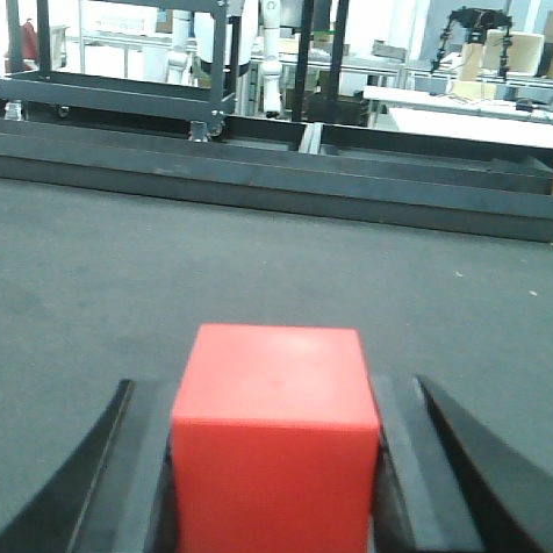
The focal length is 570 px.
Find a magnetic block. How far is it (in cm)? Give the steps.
Location: (275, 426)
Opposite edges: (171, 440), (378, 440)
Size in pixels = 378 - 171 = 207 px
Physical size: about 3.4 cm
Depth = focal length * physical size / size in pixels = 570 * 3.4 / 207 = 9.4 cm
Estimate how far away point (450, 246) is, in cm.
89.0
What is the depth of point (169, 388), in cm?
10.5
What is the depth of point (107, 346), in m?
0.56
